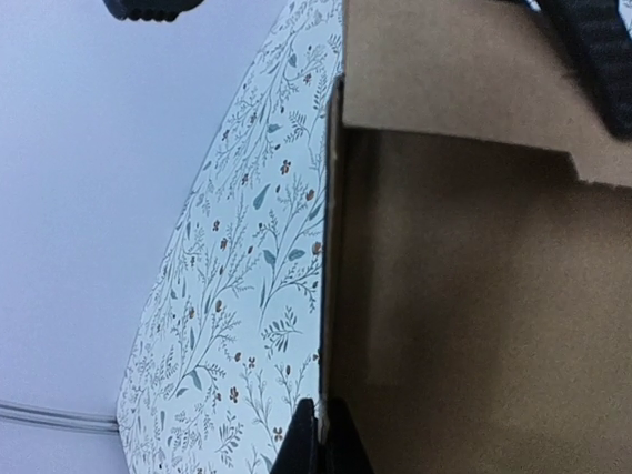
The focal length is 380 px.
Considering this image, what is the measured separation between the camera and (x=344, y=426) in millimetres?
73

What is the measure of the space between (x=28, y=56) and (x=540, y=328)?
588mm

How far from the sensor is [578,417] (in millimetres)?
81

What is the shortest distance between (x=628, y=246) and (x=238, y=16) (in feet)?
1.859

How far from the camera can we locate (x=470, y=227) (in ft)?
0.297

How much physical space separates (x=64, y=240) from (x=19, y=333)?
207 millimetres

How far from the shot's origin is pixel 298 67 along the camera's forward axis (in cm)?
42.1

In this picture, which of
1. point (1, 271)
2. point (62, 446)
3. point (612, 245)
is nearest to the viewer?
point (612, 245)

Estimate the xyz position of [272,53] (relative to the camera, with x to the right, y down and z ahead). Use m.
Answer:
(-0.062, -0.257, 0.488)

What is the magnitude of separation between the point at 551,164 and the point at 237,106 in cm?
50.7

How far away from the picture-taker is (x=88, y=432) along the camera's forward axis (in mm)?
620

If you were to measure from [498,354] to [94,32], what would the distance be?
559mm

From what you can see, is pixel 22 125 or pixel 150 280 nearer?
pixel 22 125

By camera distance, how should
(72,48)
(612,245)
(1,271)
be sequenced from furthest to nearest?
(1,271)
(72,48)
(612,245)

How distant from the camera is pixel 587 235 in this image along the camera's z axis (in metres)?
0.081

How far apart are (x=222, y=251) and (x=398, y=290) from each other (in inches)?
14.44

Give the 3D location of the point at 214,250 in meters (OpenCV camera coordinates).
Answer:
(-0.124, 0.017, 0.454)

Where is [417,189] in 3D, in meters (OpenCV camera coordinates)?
(0.026, -0.012, 0.094)

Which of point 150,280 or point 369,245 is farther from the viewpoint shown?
point 150,280

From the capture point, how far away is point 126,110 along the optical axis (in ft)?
1.554

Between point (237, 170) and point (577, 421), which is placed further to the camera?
point (237, 170)

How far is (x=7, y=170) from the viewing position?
1.353 feet

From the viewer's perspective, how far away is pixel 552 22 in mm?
49
